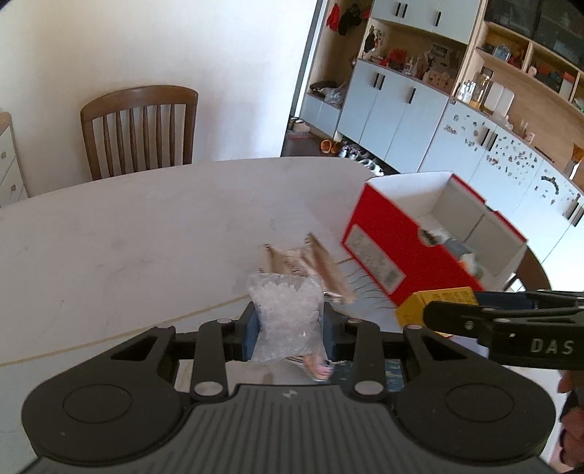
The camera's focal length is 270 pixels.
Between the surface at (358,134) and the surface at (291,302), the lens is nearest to the surface at (291,302).
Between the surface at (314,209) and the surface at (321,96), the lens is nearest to the surface at (314,209).
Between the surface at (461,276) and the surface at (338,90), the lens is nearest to the surface at (461,276).
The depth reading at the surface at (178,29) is 71 cm.
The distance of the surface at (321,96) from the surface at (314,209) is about 269 cm.
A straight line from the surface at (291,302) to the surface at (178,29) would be 107 cm long.
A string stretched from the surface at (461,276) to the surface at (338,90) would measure 272 cm.
